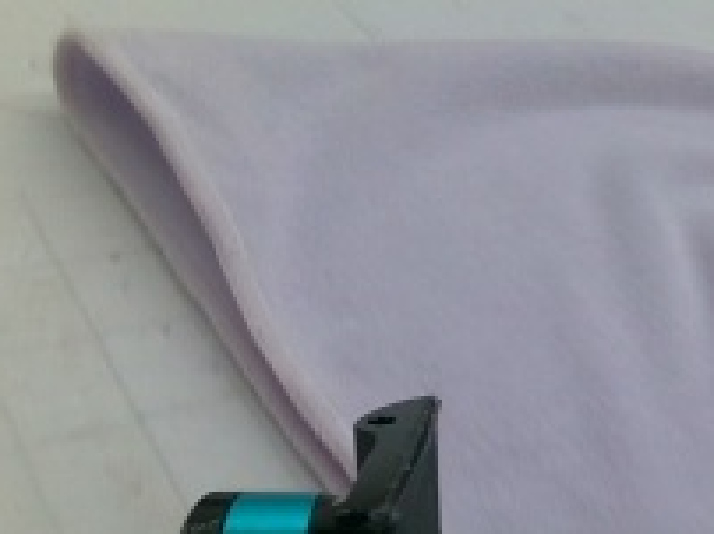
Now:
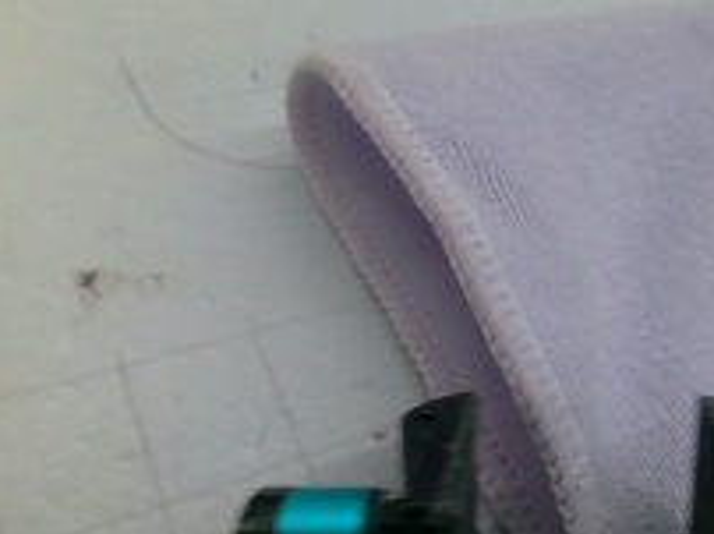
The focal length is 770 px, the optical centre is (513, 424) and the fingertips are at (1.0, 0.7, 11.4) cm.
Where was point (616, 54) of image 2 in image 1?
[297, 64]
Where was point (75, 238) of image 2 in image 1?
out of view
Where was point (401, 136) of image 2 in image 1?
[151, 99]
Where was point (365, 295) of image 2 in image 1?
[120, 203]
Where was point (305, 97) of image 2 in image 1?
[67, 64]
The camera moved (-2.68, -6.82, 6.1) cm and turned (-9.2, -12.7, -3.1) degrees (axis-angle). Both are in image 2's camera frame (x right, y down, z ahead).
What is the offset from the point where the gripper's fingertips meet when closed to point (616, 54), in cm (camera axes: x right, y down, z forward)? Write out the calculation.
Same point in image 1: (297, 64)
Lens distortion: small
Corrected for the turn = (297, 64) rotated by (9.2, 12.7, 3.1) degrees = (486, -91)
Parallax in y = -91 - 54 = -145 px
Pixels from centre = -91 - 424 = -515 px
Depth = (focal length * move down - pixels from centre * move ahead) / parallax = (770 * (-6.82) - (-515) * 6.1) / (-145) = (-5251.4 - (-3141.5)) / (-145) = -2109.9 / (-145) = 14.6 cm
Right of the camera = (x - centre x) * depth / focal length = (616 - 513) * 14.6 / 770 = 2.0 cm
Down from the camera = (y - centre y) * depth / focal length = (54 - 424) * 14.6 / 770 = -7.0 cm
Offset = (right, down, depth) - fingertips = (2.0, -7.0, 14.6) - (1.0, 0.7, 11.4) = (1.0, -7.7, 3.2) cm
Between the fingers? no
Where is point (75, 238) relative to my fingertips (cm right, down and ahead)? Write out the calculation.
Same point in image 1: out of view, so can't triangulate
Estimated depth ≈ 12.4 cm
Right of the camera = (x - centre x) * depth / focal length = (75 - 513) * 12.4 / 770 = -7.1 cm
Down from the camera = (y - centre y) * depth / focal length = (238 - 424) * 12.4 / 770 = -3.0 cm
Offset = (right, down, depth) - fingertips = (-7.1, -3.0, 12.4) - (1.0, 0.7, 11.4) = (-8.1, -3.7, 1.0) cm
Between the fingers? no
